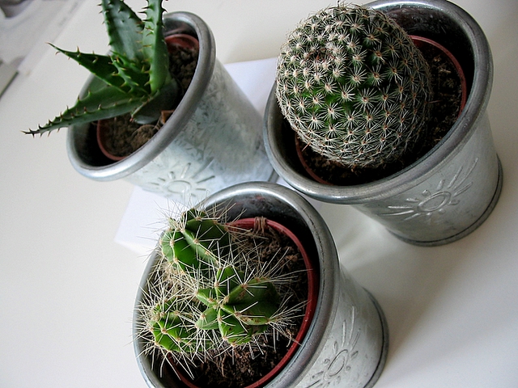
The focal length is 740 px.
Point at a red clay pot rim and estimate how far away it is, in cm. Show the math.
Position in the image: (417, 43)
Edge pixels: (302, 166), (456, 59)
Size in the image = √((456 − 302)² + (166 − 59)²) = 188 px
Real size ≈ 7.3 cm
Depth = focal length × real size ÷ size in the image = 740 × 7.3 ÷ 188 = 28.7 cm
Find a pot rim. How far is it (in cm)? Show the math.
Position in the image: (171, 121)
Edge pixels: (99, 179), (212, 34)
Size in the image = √((212 − 99)² + (179 − 34)²) = 184 px
Real size ≈ 7.6 cm
Depth = focal length × real size ÷ size in the image = 740 × 7.6 ÷ 184 = 30.6 cm
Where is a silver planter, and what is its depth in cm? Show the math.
Position in the image: (187, 135)
Edge pixels: (93, 179), (250, 103)
Size in the image = √((250 − 93)² + (179 − 103)²) = 174 px
Real size ≈ 7.7 cm
Depth = focal length × real size ÷ size in the image = 740 × 7.7 ÷ 174 = 32.7 cm
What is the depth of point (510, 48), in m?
0.321
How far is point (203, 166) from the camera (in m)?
0.332
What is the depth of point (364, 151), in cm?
26.2
